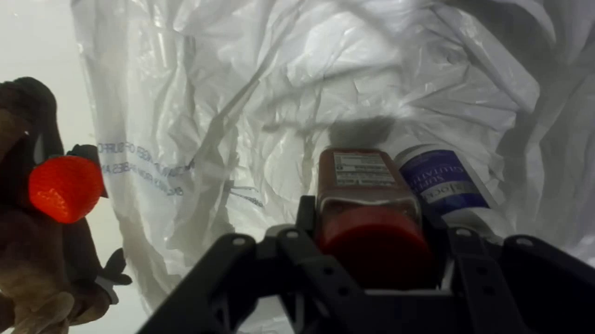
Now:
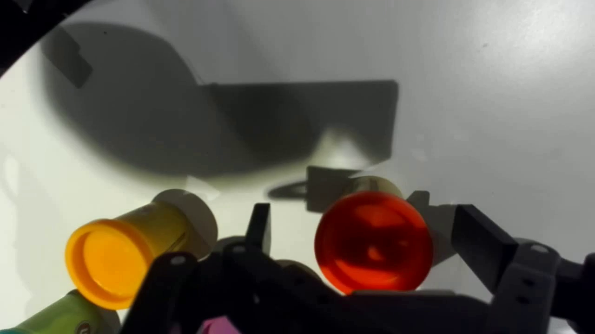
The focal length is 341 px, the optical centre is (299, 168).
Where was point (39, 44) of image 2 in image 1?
out of view
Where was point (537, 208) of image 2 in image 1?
out of view
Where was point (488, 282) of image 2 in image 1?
on the gripper
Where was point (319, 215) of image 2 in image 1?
out of view
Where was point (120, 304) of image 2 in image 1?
out of view
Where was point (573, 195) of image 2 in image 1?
out of view
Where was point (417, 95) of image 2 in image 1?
out of view
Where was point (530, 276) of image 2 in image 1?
on the gripper
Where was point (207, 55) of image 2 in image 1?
out of view
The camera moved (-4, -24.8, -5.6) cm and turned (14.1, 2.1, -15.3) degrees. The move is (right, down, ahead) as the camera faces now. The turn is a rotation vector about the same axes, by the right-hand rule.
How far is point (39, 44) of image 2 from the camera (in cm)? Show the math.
Same point in image 1: out of view, so can't triangulate
Estimated depth ≈ 21.6 cm
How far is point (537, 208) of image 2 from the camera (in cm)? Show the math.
Same point in image 1: out of view, so can't triangulate
Estimated depth ≈ 18.2 cm
